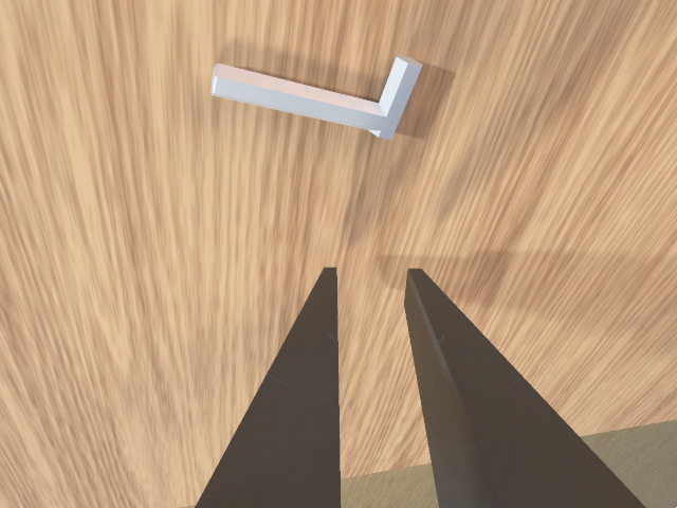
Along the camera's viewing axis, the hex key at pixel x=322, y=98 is 86 mm out.
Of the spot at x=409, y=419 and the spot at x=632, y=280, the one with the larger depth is the spot at x=409, y=419.
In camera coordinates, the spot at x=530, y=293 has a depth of 152 mm.
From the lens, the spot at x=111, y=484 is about 166 mm away.
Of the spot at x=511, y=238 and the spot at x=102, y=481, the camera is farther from the spot at x=102, y=481.
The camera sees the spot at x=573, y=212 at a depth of 131 mm.
